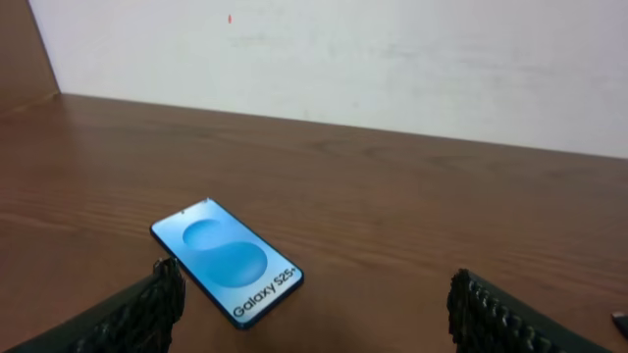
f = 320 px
In the approach direction, what's the distance between the fingertips and the phone?
1. 151 mm
2. 69 mm
3. 728 mm
4. 331 mm
=> 1.
The phone sideways from the fingers: how far?
1. right 68 mm
2. left 68 mm
=> 2.
